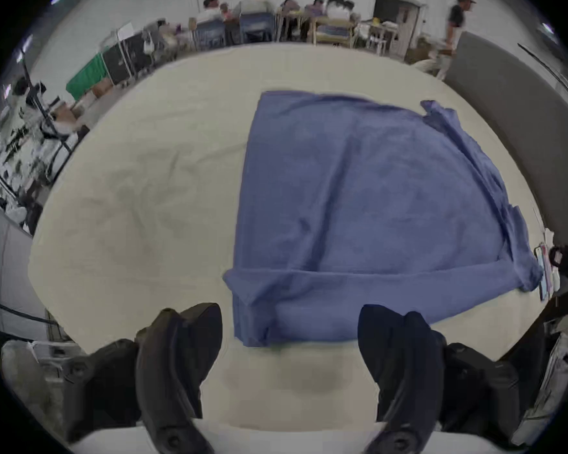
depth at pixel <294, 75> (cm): 44
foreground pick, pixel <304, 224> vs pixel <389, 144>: pixel <304, 224>
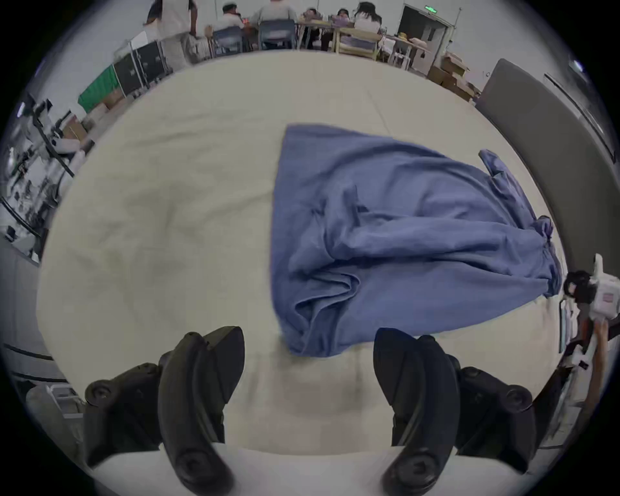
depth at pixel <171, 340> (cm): 15
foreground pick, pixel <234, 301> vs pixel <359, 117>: pixel <234, 301>
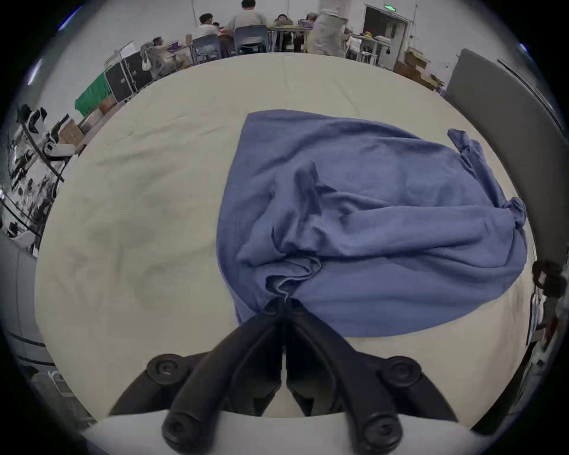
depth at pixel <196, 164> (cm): 18
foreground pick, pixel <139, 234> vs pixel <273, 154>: pixel <139, 234>
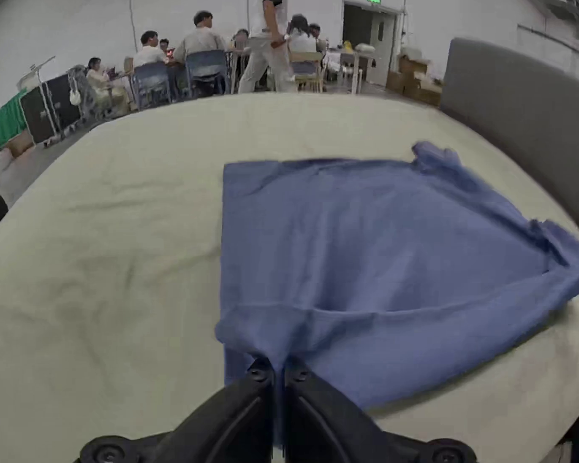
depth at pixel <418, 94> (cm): 417
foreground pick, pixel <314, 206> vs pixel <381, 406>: pixel <381, 406>
